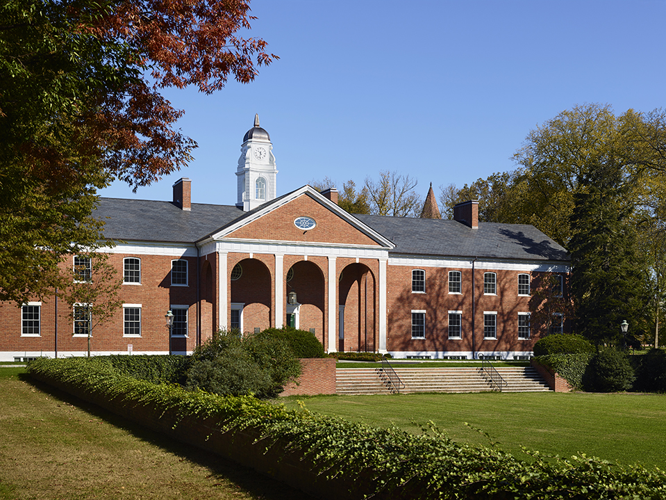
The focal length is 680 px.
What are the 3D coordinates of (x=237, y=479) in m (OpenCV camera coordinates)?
(-1.42, 3.39, 10.04)

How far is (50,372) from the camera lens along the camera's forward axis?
24646 millimetres

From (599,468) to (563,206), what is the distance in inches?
2292

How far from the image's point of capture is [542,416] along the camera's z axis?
21262mm

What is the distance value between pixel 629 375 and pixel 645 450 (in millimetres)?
19784

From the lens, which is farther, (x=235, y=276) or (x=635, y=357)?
(x=235, y=276)

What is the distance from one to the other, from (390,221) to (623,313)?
54.6ft

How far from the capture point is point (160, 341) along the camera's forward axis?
40.5 m

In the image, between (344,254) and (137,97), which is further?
(344,254)

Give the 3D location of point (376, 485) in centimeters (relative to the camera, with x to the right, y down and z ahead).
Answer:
(50, 268, 773)

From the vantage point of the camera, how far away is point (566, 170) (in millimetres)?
61802

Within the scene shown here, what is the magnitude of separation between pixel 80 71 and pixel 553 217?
182 feet

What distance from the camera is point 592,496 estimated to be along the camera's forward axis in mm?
5835

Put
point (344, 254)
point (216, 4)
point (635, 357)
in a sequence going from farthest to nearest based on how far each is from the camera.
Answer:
point (344, 254)
point (635, 357)
point (216, 4)

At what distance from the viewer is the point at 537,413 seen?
73.2 feet

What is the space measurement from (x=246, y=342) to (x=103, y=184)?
8.15m

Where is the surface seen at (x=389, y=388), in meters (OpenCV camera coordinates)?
(2.52, 6.12, 30.06)

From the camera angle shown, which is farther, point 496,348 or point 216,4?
point 496,348

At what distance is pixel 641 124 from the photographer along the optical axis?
47.7 m

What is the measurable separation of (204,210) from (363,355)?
15.9 m

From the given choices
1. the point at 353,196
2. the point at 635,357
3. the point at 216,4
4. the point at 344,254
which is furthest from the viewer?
the point at 353,196

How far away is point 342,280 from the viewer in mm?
44437

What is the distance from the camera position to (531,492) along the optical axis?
20.2 ft
